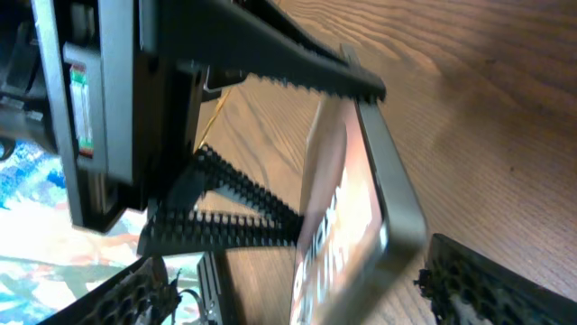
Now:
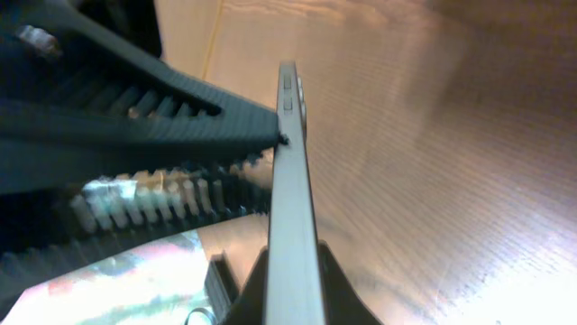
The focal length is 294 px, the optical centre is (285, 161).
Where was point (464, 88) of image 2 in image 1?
[499, 157]
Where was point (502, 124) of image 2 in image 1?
[527, 199]
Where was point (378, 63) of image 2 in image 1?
[422, 110]
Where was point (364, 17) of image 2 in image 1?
[419, 64]
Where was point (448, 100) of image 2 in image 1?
[481, 163]
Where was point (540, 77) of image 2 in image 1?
[573, 168]
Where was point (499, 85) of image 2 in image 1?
[533, 164]
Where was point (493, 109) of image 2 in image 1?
[522, 184]
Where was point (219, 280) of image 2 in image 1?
[214, 266]
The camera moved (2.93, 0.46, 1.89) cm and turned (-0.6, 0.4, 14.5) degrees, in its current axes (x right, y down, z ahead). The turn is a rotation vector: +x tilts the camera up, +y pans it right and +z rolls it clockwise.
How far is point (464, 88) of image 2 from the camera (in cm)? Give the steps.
Same point in image 1: (499, 157)
Lens distortion: small
Without the rotation = (499, 157) rotated by (0.6, -0.4, -14.5) degrees = (488, 101)
Shift in x = 488 - 464 = 24 px
Pixels from centre = 488 - 285 = 203 px
Depth = (focal length * move right - pixels from centre * move ahead) / shift = (294 * 2.93 - 203 * 1.89) / 24 = (861.42 - 383.67) / 24 = 477.75 / 24 = 19.9 cm
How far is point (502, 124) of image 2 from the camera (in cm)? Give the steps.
Same point in image 1: (527, 199)
Lens distortion: small
Without the rotation = (527, 199) rotated by (0.6, -0.4, -14.5) degrees = (525, 135)
Shift in x = 525 - 502 = 23 px
Pixels from centre = 525 - 285 = 240 px
Depth = (focal length * move right - pixels from centre * move ahead) / shift = (294 * 2.93 - 240 * 1.89) / 23 = (861.42 - 453.6) / 23 = 407.82 / 23 = 17.7 cm
